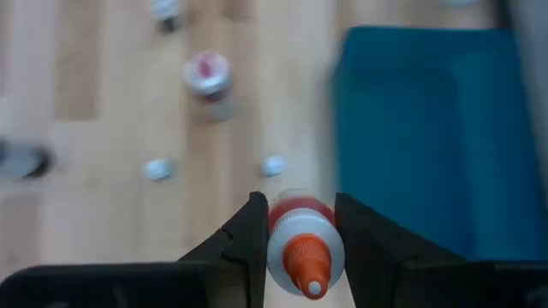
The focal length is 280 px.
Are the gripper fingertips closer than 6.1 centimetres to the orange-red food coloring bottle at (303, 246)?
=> yes
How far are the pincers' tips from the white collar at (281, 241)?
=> Something like 2.5 centimetres.
